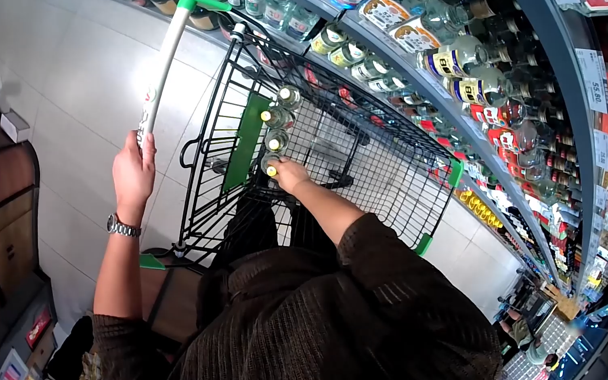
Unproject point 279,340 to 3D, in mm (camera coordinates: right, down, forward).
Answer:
(-27, 171, 242)

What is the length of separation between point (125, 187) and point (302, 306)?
12.50 inches

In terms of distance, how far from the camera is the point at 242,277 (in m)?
0.49

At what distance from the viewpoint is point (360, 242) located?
364mm

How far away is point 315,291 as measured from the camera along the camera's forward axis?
31.1cm

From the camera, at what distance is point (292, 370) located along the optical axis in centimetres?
19.4

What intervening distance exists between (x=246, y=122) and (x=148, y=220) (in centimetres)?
165.0

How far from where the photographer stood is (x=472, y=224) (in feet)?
7.64

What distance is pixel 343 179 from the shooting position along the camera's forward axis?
1.05 meters

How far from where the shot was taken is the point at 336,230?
0.46 m

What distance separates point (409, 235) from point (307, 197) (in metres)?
0.56

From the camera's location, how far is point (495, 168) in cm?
64.4

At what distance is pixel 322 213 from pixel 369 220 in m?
0.12

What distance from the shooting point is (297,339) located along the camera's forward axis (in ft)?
0.76

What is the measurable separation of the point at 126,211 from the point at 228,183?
34.9 cm

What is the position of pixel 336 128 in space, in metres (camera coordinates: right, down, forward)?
(0.134, -0.250, 0.987)

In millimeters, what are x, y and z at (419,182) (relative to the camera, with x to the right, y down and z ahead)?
(469, -27, 933)
